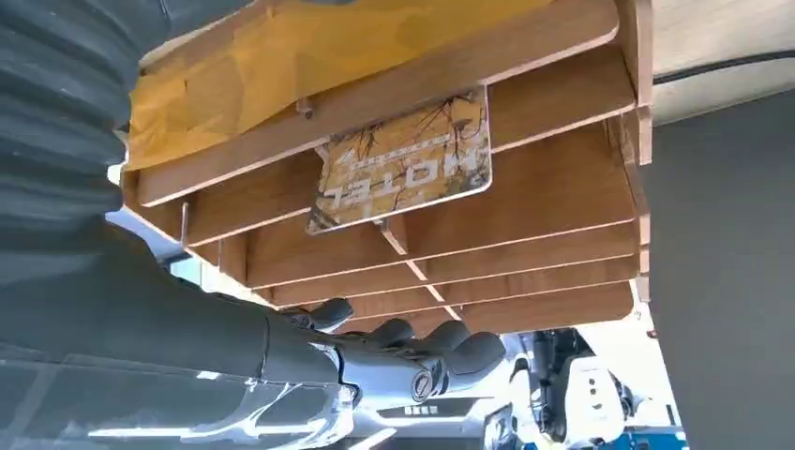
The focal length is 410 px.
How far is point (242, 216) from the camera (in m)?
0.18
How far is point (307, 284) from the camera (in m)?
0.24
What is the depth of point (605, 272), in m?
0.20
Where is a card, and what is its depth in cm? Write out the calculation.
Pixel: (404, 161)
Opposite edges: (319, 184), (489, 137)
Span in pixels = √((489 − 319)² + (184 − 137)²) = 176 px
Real span ≈ 5.3 cm
Depth = focal length × real span ÷ span in pixels = 410 × 5.3 ÷ 176 = 12.3 cm
